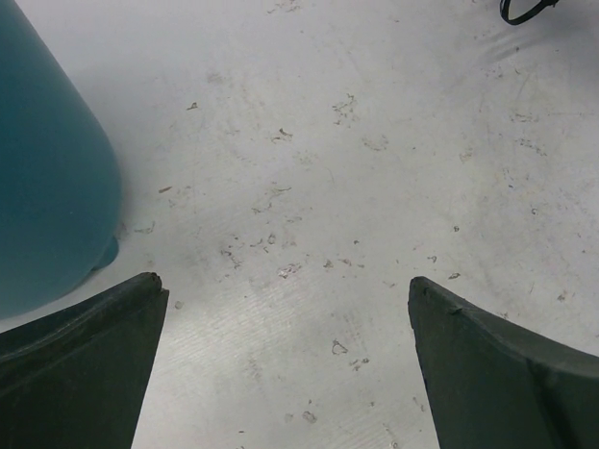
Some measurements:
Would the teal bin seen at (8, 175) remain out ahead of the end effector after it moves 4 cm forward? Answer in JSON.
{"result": true}
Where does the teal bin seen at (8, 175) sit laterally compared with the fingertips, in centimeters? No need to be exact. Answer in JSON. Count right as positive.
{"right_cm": -14}
